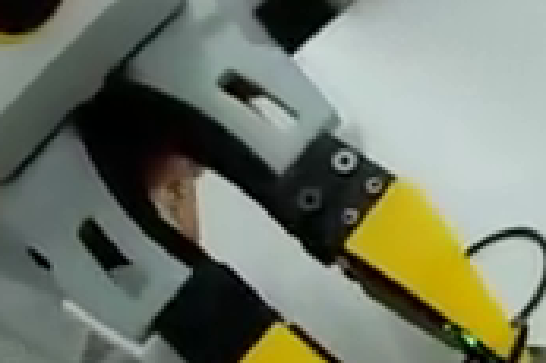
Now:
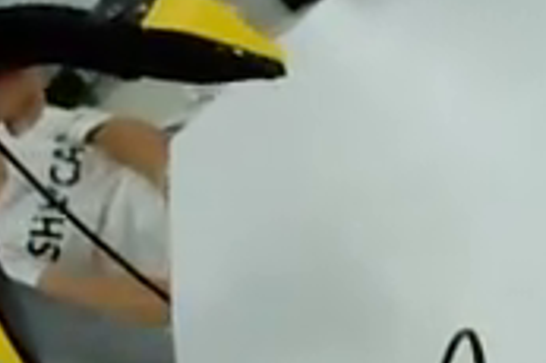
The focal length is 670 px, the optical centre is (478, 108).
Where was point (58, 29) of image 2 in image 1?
moved
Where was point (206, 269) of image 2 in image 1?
[232, 238]
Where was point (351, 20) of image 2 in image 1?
[359, 37]
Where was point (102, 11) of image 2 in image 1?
moved
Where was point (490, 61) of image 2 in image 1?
[479, 52]
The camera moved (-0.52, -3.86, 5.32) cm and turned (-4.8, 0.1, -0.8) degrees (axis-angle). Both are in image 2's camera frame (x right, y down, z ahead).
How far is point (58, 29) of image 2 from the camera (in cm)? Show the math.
Same point in image 1: it moved, so can't triangulate
Depth by eye ≈ 17.9 cm
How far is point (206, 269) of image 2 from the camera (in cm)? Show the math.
Same point in image 1: (232, 238)
Lens distortion: too large to triangulate
Depth by eye ≈ 30.6 cm
